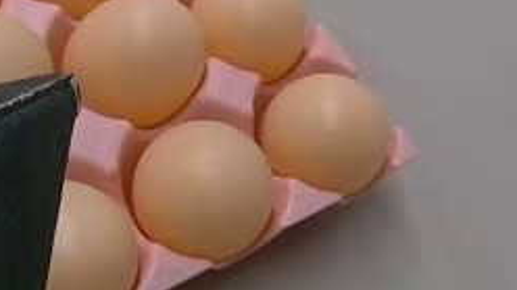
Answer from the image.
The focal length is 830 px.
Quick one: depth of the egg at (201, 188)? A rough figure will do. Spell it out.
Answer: Two hundred fifteen millimetres
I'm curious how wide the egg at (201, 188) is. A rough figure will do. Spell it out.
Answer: Thirty-seven millimetres
